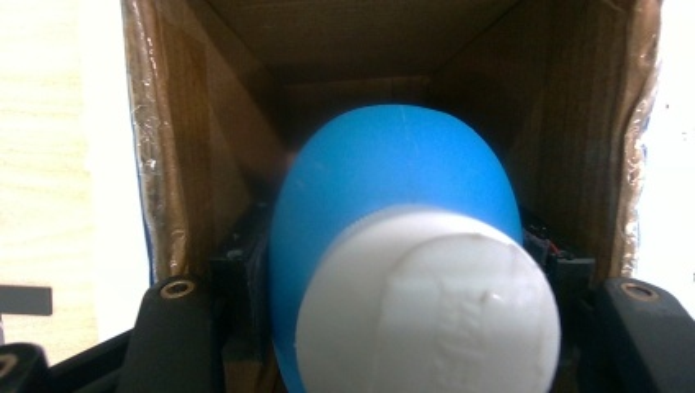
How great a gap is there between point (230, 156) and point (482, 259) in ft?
0.219

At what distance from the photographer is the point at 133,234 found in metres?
0.248

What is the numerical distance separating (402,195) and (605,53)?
0.180ft

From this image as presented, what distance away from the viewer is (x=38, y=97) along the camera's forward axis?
0.792 ft

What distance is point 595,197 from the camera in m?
0.080

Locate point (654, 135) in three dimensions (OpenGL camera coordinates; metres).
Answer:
(0.205, 0.041, -0.235)

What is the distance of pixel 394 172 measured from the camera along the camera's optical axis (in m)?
0.070

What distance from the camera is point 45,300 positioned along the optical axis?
25.7cm

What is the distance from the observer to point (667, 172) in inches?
9.39

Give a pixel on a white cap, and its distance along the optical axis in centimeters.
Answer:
(430,302), 5.5 centimeters

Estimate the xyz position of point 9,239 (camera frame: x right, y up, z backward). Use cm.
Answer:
(-24.2, -3.1, -25.3)

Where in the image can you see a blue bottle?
(394, 203)

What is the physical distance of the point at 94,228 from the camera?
0.250 meters

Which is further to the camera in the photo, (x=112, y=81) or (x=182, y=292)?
(x=112, y=81)

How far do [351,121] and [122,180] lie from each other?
0.750 feet

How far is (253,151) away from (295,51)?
4.9cm

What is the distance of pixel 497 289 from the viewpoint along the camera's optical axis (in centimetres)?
5.6

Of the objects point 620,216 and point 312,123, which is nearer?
point 620,216

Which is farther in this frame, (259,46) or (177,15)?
(259,46)
